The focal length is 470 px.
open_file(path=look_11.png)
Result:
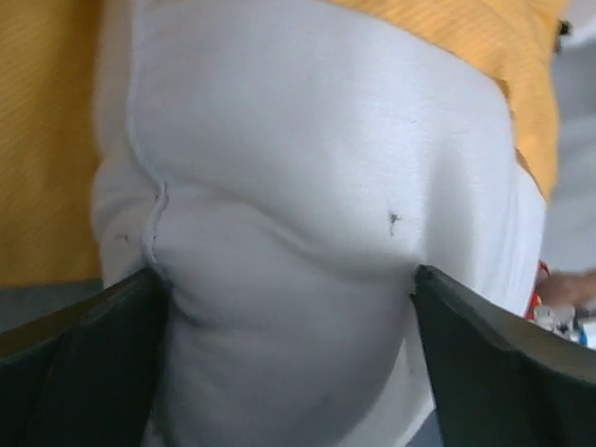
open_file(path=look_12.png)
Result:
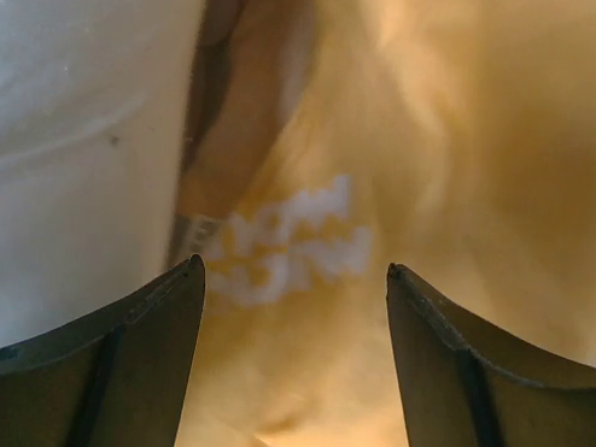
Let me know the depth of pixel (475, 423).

2.7 inches

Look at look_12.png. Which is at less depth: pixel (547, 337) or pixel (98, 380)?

Pixel (98, 380)

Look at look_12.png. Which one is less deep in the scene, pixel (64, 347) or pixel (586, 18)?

Pixel (64, 347)

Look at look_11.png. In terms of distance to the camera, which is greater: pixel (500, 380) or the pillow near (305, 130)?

The pillow near (305, 130)

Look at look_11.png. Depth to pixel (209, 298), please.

5.0 inches

